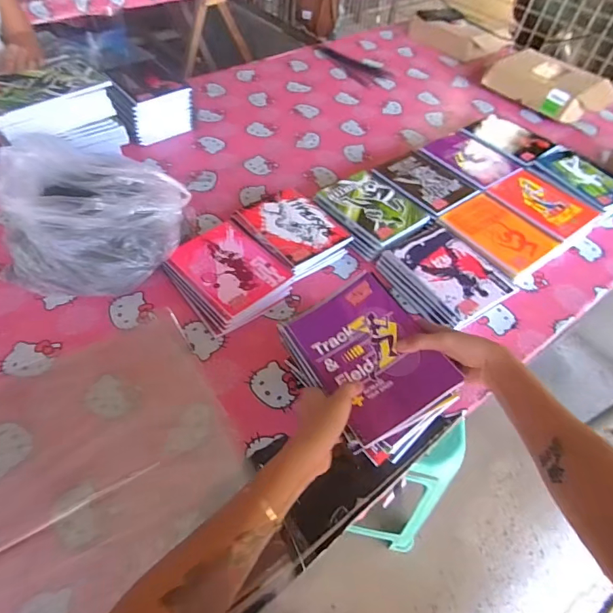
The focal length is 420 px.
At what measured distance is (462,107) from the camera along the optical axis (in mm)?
1342

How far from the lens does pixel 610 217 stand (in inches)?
40.88

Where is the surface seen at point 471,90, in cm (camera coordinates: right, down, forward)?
(54.5, -71.8, 142.6)

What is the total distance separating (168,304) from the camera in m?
0.765

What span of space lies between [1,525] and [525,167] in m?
1.261

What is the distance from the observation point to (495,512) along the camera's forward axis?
1.493m

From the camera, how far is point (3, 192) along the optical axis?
0.698 meters

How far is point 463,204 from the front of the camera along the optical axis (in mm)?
958

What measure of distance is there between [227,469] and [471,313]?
1.608 ft

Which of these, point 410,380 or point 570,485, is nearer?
point 570,485

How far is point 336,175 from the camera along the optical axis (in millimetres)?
1069

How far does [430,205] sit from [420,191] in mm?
47

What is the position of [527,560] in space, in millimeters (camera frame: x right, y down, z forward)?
(746, 863, 1458)

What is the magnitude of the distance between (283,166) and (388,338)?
67.5 centimetres

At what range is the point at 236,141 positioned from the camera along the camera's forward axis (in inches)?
45.00

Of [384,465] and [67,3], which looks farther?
[67,3]

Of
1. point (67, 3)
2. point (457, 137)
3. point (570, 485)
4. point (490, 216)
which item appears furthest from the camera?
point (67, 3)

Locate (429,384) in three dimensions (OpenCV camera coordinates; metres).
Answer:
(0.152, 0.097, 0.532)

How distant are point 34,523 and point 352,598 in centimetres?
111.6

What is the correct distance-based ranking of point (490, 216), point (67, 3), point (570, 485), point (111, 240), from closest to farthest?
point (570, 485)
point (111, 240)
point (490, 216)
point (67, 3)

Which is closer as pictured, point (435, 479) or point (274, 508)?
point (274, 508)

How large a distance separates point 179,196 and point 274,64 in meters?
0.960

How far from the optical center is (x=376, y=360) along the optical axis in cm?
55.3
